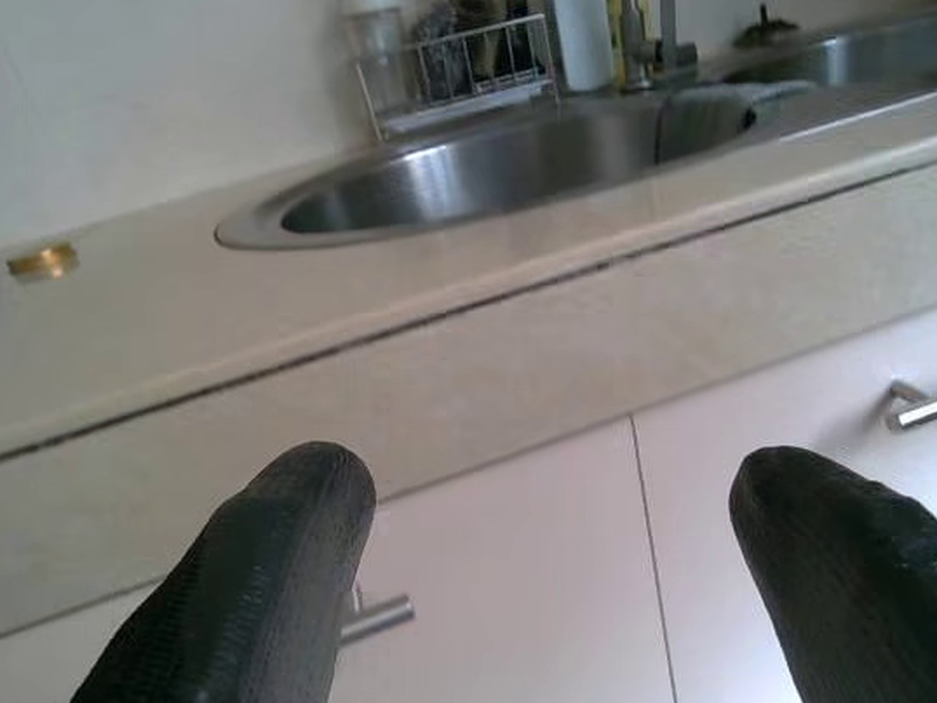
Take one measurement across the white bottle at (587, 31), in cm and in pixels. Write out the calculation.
True span ≈ 5.1 cm
Edges: (560, 36), (608, 29)
Apparent span = sqrt((608 - 560)^2 + (36 - 29)^2) = 49 px
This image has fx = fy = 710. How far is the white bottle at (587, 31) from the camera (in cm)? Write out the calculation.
Distance = focal length * true span / apparent span = 710 * 5.1 / 49 = 73.9 cm
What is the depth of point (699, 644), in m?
0.410
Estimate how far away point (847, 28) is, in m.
0.807
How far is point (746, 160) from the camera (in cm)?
34.1
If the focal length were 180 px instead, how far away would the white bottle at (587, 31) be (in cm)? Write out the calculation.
Distance = focal length * true span / apparent span = 180 * 5.1 / 49 = 18.7 cm
